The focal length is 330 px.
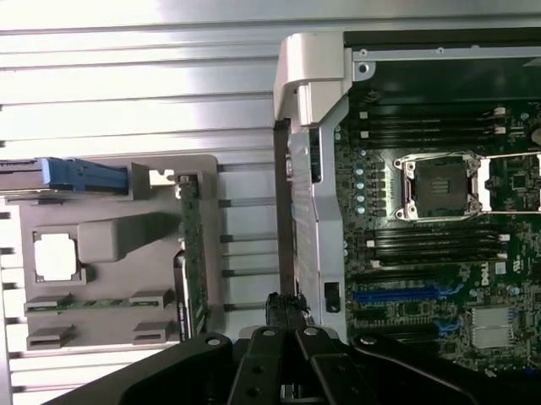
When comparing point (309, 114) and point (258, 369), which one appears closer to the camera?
point (258, 369)

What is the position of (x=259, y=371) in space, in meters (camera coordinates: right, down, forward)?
(-0.003, 0.042, 0.084)

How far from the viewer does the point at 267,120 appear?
0.375 m

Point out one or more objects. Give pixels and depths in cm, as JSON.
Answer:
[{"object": "gpu", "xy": [191, 253], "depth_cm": 30.6}]

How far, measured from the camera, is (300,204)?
28.4 cm

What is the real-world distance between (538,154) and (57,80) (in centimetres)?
51.1

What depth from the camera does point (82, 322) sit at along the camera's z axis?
368mm

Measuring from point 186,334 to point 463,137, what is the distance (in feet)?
1.150

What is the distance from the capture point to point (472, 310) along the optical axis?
0.365 meters

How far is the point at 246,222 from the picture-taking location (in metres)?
0.379

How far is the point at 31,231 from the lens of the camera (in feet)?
1.183

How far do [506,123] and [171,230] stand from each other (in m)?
0.391

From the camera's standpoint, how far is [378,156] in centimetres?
36.1

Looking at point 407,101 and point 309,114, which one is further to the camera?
point 407,101

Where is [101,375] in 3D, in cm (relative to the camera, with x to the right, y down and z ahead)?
(-19.4, 19.4, 37.9)

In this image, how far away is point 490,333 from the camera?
0.366 meters

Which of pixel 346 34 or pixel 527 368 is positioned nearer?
pixel 346 34

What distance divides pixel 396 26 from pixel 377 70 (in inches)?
7.67
